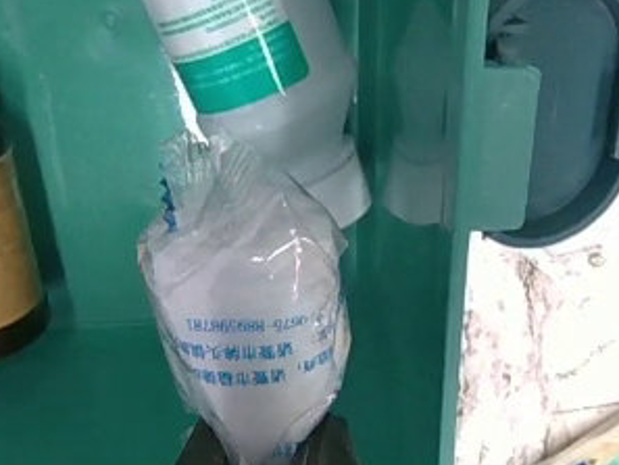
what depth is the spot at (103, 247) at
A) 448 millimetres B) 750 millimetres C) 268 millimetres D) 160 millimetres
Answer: C
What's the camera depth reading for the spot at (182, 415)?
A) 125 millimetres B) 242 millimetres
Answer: B
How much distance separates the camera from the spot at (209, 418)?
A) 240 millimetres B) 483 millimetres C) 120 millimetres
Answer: C
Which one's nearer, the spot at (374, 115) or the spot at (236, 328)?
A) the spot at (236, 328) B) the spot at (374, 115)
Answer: A
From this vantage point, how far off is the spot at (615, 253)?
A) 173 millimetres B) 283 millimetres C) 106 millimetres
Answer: B
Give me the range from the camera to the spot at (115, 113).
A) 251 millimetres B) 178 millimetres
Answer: A
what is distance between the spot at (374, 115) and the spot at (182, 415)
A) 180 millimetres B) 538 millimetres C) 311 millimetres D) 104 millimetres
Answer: D
